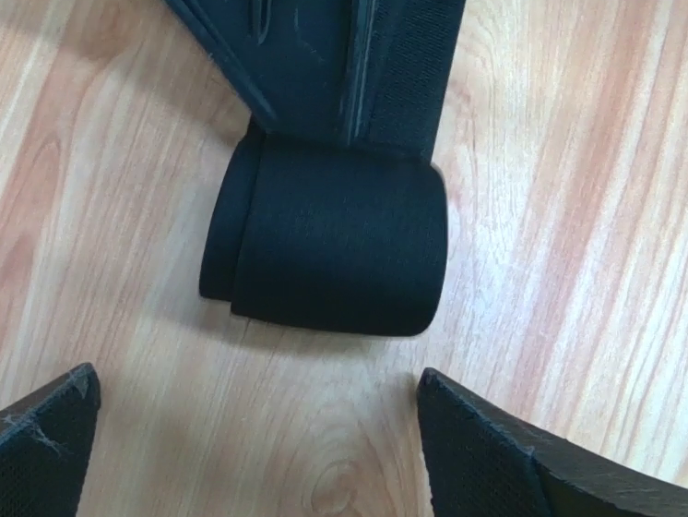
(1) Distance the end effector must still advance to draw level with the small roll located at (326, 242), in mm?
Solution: 13
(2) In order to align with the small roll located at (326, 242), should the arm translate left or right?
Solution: right
